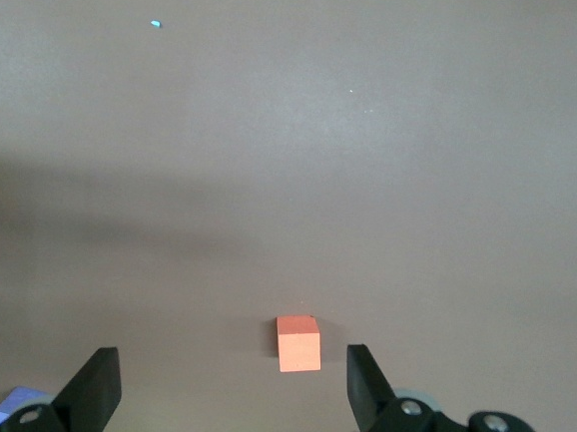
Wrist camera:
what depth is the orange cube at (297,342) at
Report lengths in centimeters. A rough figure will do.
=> 56
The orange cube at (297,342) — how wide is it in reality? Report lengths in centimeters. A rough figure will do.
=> 6
